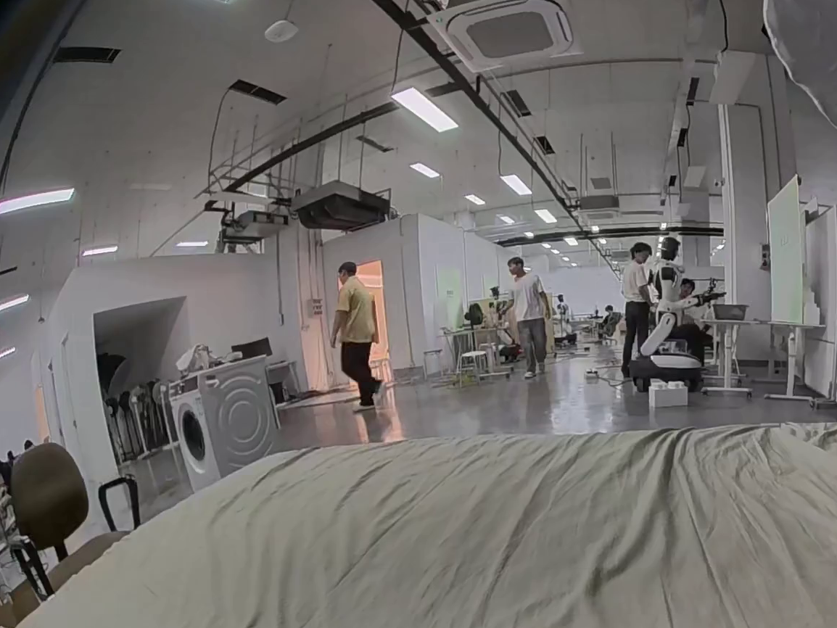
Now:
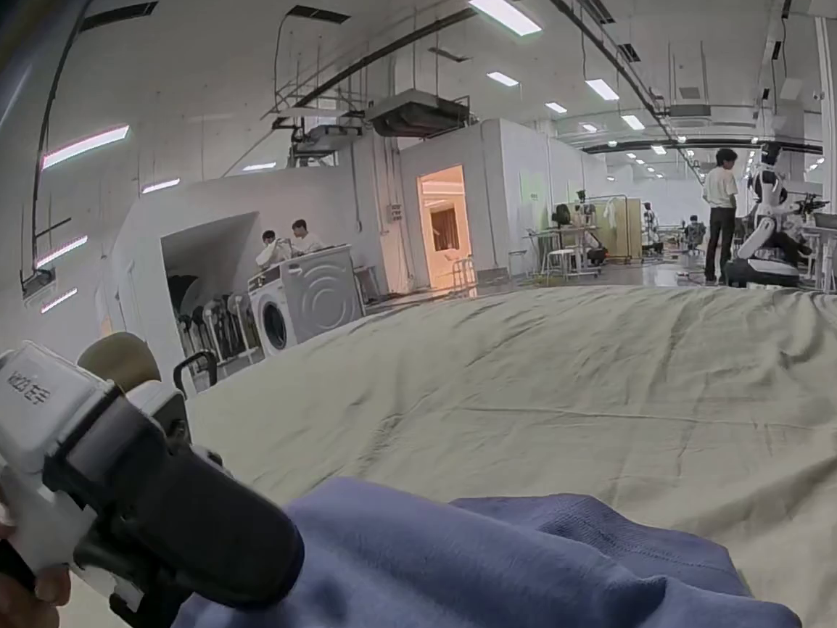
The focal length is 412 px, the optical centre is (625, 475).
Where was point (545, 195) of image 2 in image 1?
[461, 290]
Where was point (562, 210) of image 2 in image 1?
[475, 310]
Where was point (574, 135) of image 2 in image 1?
[492, 228]
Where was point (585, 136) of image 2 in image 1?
[502, 228]
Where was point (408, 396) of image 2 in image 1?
[289, 623]
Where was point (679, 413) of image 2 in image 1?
out of view
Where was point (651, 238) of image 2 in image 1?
[564, 330]
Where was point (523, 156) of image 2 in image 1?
[440, 251]
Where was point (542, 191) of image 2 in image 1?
[458, 287]
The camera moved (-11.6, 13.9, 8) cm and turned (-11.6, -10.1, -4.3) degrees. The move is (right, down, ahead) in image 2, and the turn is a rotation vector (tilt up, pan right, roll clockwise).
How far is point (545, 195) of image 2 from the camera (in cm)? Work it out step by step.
In image 1: (461, 290)
Lens distortion: too large to triangulate
Depth by eye ~ 620.9 cm
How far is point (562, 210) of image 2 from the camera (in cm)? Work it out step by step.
In image 1: (475, 310)
Lens distortion: too large to triangulate
Depth by eye ~ 518.1 cm
